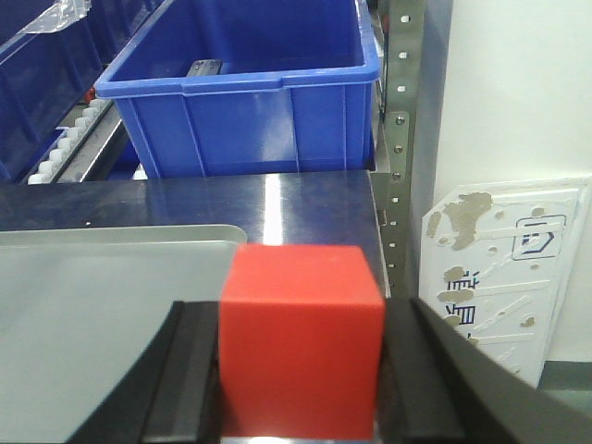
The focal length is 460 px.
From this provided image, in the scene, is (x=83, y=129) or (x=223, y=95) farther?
(x=83, y=129)

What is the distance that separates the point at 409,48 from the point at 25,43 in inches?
23.35

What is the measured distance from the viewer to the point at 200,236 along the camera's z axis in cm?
49.2

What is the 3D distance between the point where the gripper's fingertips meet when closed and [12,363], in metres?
0.35

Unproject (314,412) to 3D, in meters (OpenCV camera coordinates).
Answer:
(0.004, 0.041, 0.092)

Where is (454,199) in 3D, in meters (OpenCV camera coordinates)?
(0.285, -0.013, 0.830)

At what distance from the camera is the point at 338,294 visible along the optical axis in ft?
0.29

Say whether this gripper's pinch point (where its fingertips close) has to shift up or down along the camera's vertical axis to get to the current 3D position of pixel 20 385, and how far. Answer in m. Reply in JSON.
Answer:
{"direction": "down", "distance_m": 0.108}

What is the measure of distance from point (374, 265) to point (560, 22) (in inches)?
20.09

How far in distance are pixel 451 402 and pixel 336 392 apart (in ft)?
0.08

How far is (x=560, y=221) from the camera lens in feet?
2.79

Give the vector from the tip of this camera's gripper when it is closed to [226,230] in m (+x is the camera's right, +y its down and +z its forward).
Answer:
(-0.075, -0.004, 0.369)

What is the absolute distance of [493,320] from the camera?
3.053 ft

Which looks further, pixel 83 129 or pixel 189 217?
pixel 83 129

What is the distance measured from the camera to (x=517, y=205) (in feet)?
2.74

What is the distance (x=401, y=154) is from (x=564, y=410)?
66.1 centimetres

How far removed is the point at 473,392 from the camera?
7.3cm

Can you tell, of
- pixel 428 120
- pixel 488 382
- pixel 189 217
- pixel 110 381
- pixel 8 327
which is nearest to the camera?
pixel 488 382

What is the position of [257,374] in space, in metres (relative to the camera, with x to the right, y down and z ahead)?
(-0.007, 0.032, 0.086)

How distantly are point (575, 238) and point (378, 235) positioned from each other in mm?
578

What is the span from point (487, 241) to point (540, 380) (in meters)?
0.41

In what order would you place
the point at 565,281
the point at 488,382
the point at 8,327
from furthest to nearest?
the point at 565,281, the point at 8,327, the point at 488,382

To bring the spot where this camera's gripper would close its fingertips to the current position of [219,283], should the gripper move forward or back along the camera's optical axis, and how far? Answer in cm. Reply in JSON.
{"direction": "forward", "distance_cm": 31.4}

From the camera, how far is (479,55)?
71.8cm

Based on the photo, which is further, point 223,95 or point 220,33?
point 220,33

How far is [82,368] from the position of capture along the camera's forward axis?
363mm

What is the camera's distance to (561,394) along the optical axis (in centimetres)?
104.6
